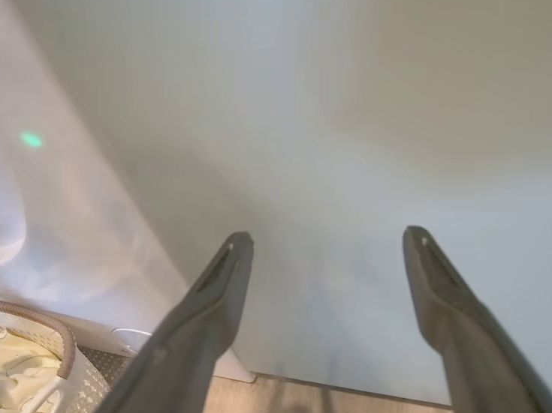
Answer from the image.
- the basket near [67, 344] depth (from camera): 44.0 cm
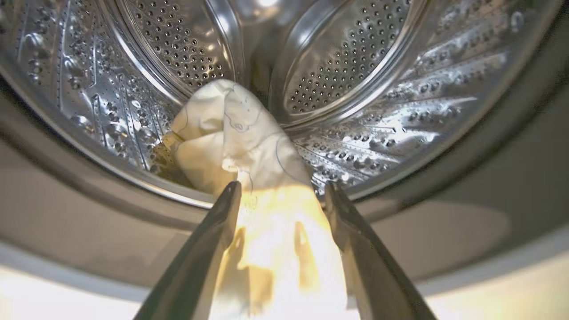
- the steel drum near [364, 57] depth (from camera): 36.7 cm
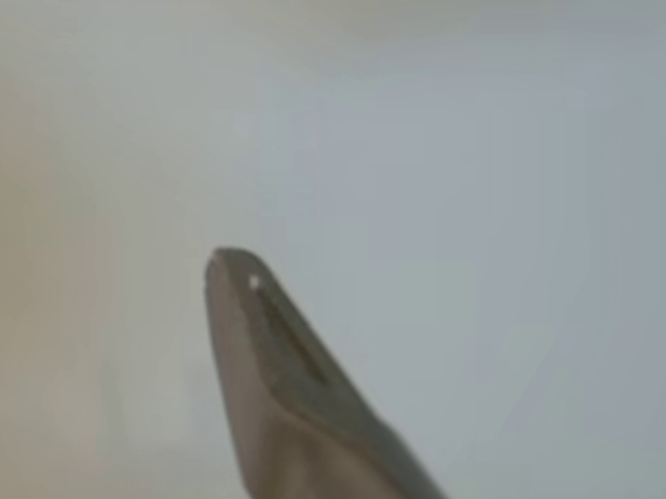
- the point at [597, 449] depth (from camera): 40.0 cm
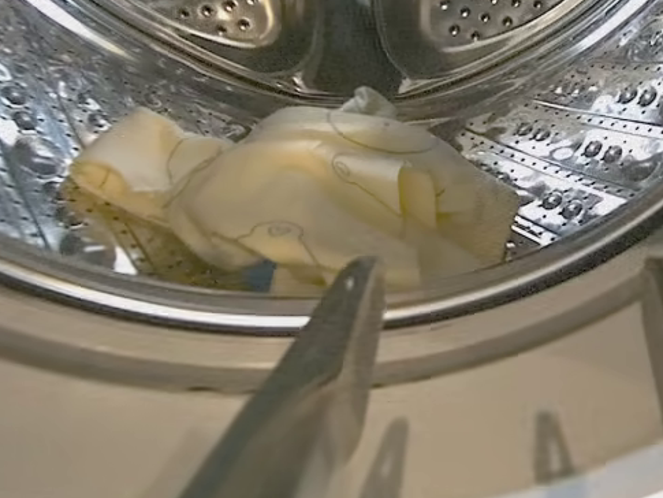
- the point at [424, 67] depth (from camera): 48.3 cm
